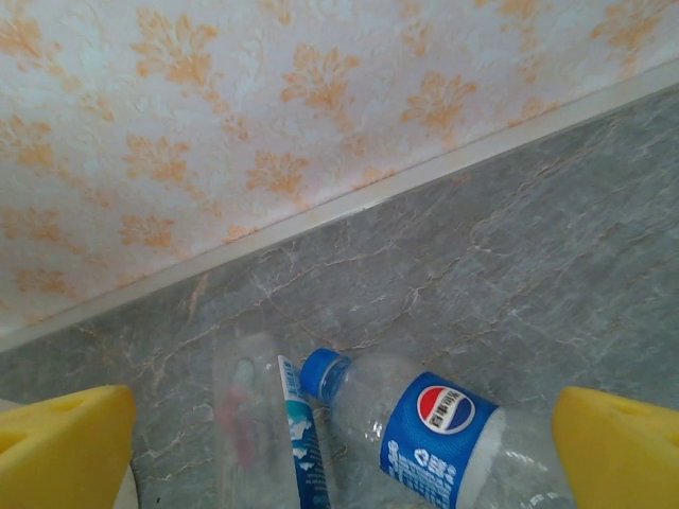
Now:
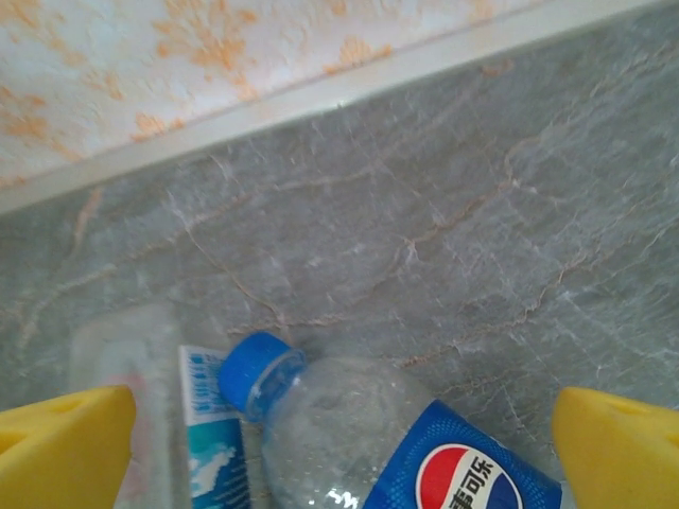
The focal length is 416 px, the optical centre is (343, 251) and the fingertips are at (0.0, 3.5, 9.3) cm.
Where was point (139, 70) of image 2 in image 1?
[235, 198]
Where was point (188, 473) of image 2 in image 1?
[288, 427]
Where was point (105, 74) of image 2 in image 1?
[213, 202]
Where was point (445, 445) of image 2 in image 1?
[431, 387]
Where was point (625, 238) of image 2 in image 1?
[545, 273]
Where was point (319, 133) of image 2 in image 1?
[352, 227]
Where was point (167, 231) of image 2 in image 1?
[254, 299]
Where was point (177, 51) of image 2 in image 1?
[259, 185]
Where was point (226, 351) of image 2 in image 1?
[302, 364]
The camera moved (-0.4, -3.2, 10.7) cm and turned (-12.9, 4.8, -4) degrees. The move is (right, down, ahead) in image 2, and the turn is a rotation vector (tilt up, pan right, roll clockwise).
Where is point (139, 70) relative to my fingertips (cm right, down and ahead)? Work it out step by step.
In image 1: (235, 198)
Lens distortion: small
Without the rotation = (235, 198) rotated by (12.9, -4.8, 4) degrees = (197, 86)
Disparity in x = 197 - 139 = 58 px
Pixels from centre = 197 - 343 = -146 px
Depth = (focal length * move right - pixels from centre * move ahead) / disparity = (416 * (-0.4) - (-146) * 10.7) / 58 = (-166.4 - (-1562.2)) / 58 = 1395.8 / 58 = 24.1 cm
Right of the camera = (x - centre x) * depth / focal length = (139 - 343) * 24.1 / 416 = -11.8 cm
Down from the camera = (y - centre y) * depth / focal length = (70 - 251) * 24.1 / 416 = -10.5 cm
Offset = (right, down, depth) - fingertips = (-11.8, -10.5, 24.1) - (0.0, 3.5, 9.3) = (-11.8, -14.0, 14.8) cm
Between the fingers? no
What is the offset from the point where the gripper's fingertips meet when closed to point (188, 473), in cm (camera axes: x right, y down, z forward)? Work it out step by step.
In image 1: (288, 427)
Lens distortion: small
Without the rotation = (288, 427) rotated by (12.9, -4.8, 4) degrees = (248, 321)
Disparity in y = 321 - 473 = -152 px
Pixels from centre = 321 - 251 = 70 px
Depth = (focal length * move down - pixels from centre * move ahead) / disparity = (416 * (-3.2) - 70 * 10.7) / (-152) = (-1331.2 - 749) / (-152) = -2080.2 / (-152) = 13.7 cm
Right of the camera = (x - centre x) * depth / focal length = (188 - 343) * 13.7 / 416 = -5.1 cm
Down from the camera = (y - centre y) * depth / focal length = (473 - 251) * 13.7 / 416 = 7.3 cm
Offset = (right, down, depth) - fingertips = (-5.1, 7.3, 13.7) - (0.0, 3.5, 9.3) = (-5.1, 3.8, 4.4) cm
Between the fingers? no
